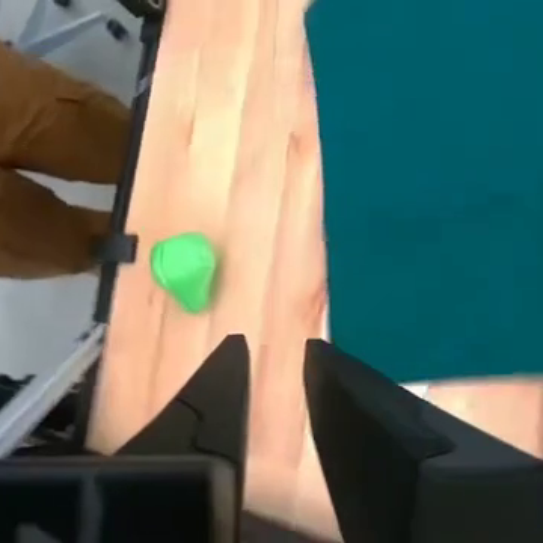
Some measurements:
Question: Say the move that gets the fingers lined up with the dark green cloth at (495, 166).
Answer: 156 millimeters right, 14 millimeters up.

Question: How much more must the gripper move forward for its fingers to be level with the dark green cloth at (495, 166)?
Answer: 204 millimeters.

